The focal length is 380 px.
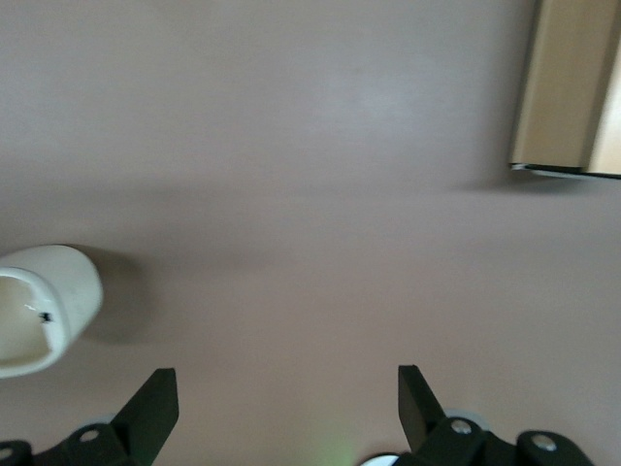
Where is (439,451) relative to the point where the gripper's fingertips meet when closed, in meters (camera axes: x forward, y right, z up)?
(-0.070, 0.038, 0.003)

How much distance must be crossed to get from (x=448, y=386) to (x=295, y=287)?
0.348 meters

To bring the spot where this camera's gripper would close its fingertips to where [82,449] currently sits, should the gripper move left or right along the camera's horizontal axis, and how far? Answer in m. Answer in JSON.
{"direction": "left", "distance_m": 0.047}

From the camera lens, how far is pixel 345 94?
53.7 centimetres

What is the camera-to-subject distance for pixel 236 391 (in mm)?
635

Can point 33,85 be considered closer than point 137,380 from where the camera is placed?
Yes

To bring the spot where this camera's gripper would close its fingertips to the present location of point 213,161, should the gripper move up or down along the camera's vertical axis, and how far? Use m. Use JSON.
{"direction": "up", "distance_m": 0.157}

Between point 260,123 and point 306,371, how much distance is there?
1.352 feet

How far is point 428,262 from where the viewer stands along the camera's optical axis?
617mm

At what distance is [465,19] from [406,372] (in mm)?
563

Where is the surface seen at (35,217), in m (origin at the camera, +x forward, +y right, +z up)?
(0.529, -0.399, 0.022)

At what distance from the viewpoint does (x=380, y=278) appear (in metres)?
0.614

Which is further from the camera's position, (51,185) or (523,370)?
(523,370)

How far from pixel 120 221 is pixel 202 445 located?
1.356ft

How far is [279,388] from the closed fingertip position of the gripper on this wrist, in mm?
535

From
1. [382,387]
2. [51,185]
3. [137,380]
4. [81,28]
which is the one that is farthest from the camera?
[382,387]

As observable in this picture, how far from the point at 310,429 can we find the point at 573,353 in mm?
512

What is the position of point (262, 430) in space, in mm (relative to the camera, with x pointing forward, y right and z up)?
(659, -93, -349)

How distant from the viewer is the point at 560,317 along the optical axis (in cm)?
67.4

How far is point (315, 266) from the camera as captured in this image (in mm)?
595

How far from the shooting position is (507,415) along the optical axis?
0.714 meters

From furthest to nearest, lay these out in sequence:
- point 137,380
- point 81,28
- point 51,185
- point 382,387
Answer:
point 382,387 → point 137,380 → point 51,185 → point 81,28

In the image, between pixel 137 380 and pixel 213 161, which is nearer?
pixel 213 161

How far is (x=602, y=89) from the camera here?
428 millimetres

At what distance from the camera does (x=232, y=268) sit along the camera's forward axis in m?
0.581

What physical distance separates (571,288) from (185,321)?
0.670 metres

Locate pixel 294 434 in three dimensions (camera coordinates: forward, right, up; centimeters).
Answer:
(66.9, -3.7, -36.1)
